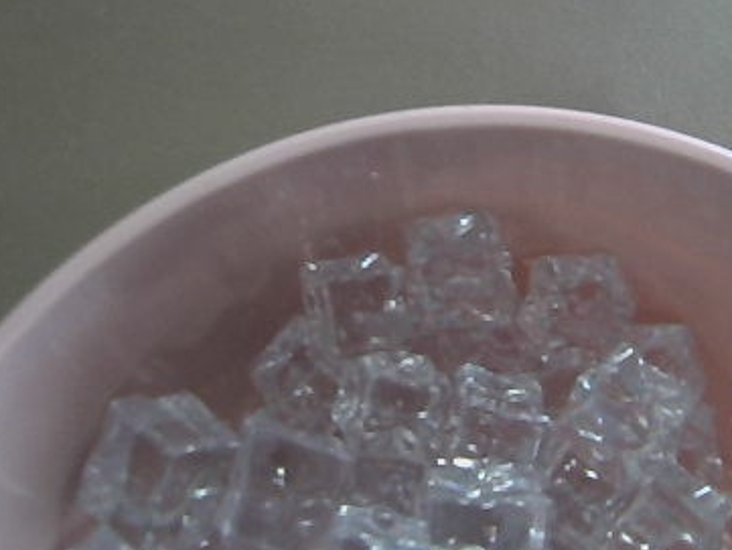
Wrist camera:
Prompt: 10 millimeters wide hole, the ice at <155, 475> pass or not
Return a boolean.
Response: false

